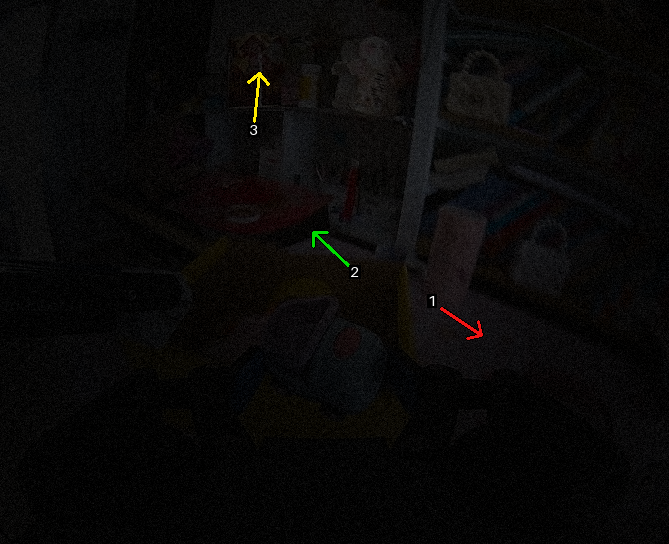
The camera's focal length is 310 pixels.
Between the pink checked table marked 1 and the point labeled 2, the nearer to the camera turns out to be the pink checked table marked 1.
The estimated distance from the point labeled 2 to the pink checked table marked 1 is 451 mm.
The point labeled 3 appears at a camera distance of 739 mm.
